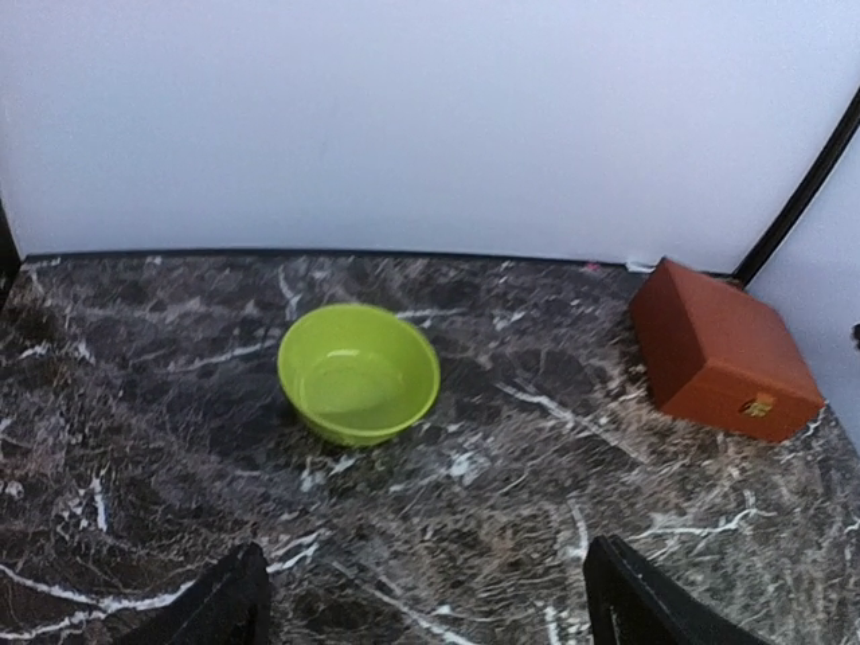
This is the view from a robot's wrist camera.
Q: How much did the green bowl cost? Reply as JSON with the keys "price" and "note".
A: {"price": null, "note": "The price can't be told from the photo."}
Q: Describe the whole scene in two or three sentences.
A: A dark, marble-patterned surface with white veins holds an empty green bowl and, to the right, a reddish-brown box with a gold-coloured clasp. Pale panels with dark edging stand behind and to the right of the surface. Two black gripper fingers reach in from the bottom of the view.
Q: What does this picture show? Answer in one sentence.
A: A green bowl and a reddish-brown box sit on a dark marble-patterned surface, with the black tips of a gripper at the bottom edge.
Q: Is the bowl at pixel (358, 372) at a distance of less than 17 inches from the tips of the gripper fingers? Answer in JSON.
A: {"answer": true}
